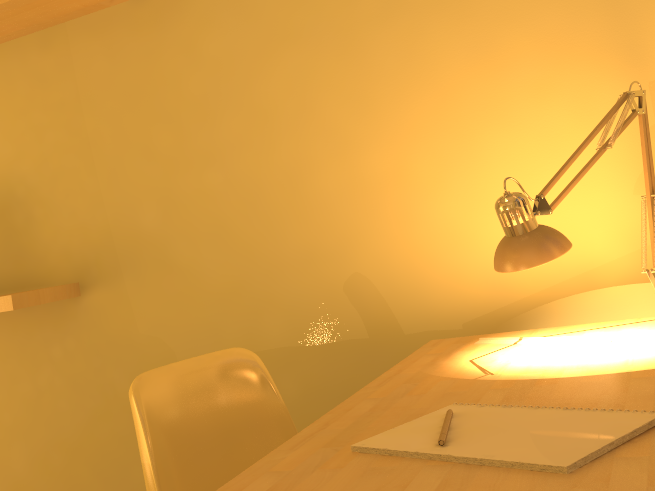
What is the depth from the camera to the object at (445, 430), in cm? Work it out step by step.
Opposite edges: (450, 408), (440, 446)
Physical size across the view ≈ 4.9 cm
Size in pixels = √((450 - 440)² + (446 - 408)²) = 39 px
Focal length ≈ 890 px
Distance from the camera = focal length × physical size / size in pixels = 890 × 4.9 / 39 = 111.8 cm
